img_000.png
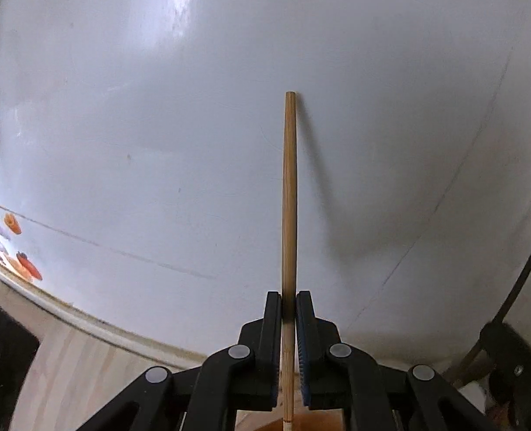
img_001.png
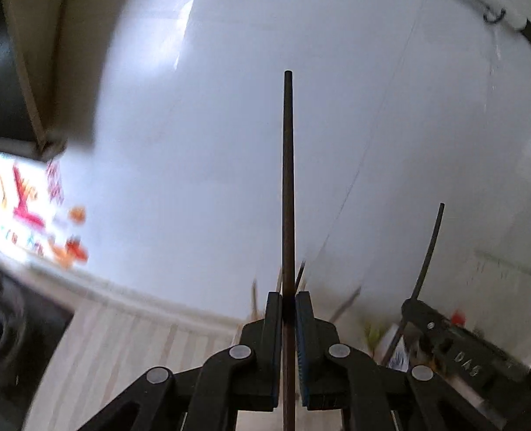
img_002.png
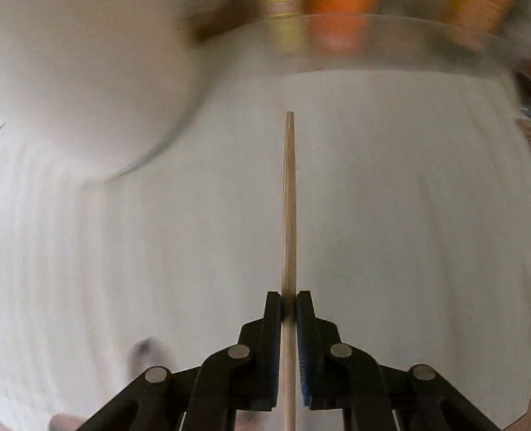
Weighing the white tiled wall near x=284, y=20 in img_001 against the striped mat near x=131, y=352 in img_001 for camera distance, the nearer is the white tiled wall.
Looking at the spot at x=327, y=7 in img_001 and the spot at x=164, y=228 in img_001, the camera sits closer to the spot at x=327, y=7 in img_001.
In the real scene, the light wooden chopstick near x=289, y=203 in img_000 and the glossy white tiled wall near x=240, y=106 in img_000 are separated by 5.2 cm, point to point.
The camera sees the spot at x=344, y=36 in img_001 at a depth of 22.2 cm.
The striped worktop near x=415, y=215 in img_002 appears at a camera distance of 16.4 cm.
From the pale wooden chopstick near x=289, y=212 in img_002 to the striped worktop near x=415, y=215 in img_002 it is 9.2 cm.
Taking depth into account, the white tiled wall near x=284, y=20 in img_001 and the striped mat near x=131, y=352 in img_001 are 56.7 cm apart.
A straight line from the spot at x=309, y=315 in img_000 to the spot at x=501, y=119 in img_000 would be 13.9 cm long.
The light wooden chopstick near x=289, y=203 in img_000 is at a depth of 12.1 cm.
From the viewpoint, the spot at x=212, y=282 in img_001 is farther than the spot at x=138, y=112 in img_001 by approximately 13.4 cm.
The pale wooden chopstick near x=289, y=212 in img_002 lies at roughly 14.6 cm from the camera.
